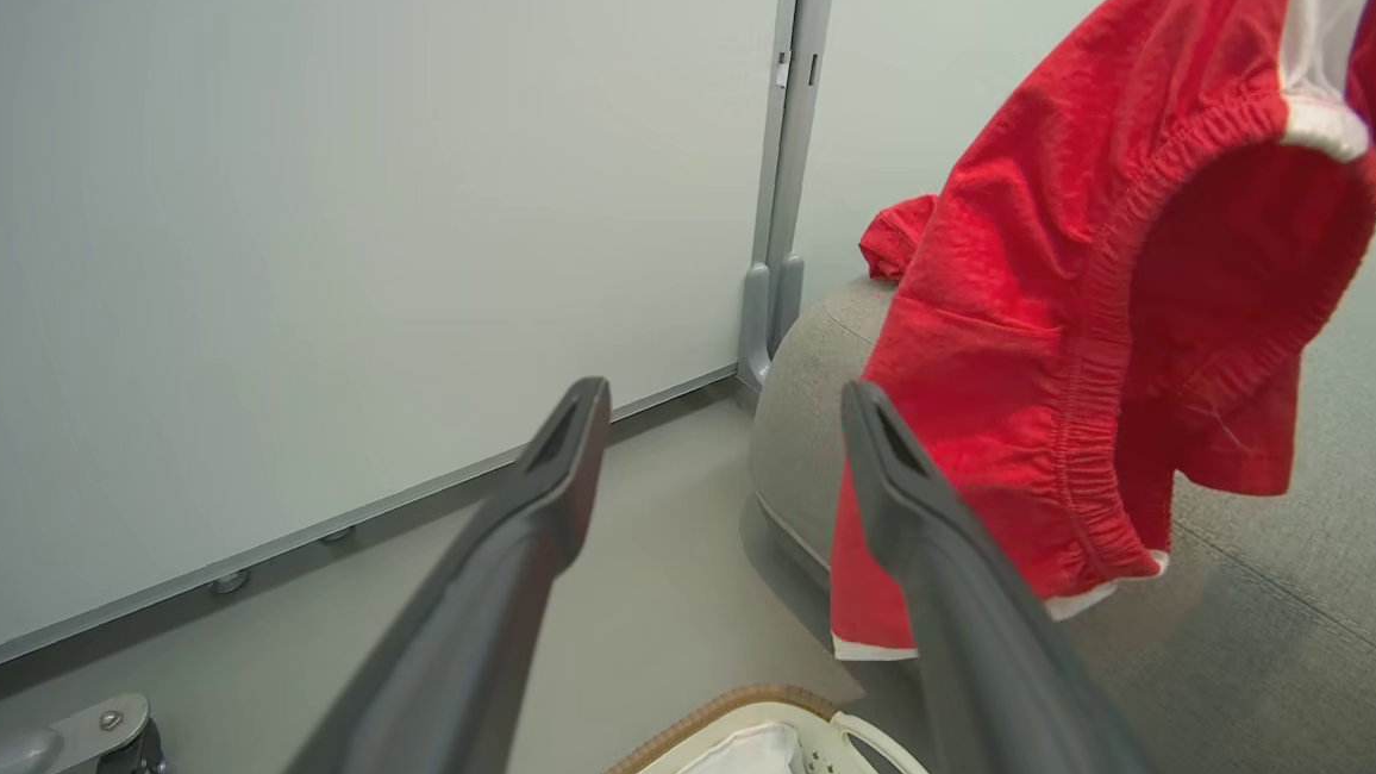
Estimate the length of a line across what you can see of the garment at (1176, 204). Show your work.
Actual size ≈ 12.3 cm
Edge pixels: (1043, 63), (1306, 342)
Apparent size = √((1306 − 1043)² + (342 − 63)²) = 383 px
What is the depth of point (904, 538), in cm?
7.8
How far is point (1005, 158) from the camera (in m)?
0.201
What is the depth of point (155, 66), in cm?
35.4
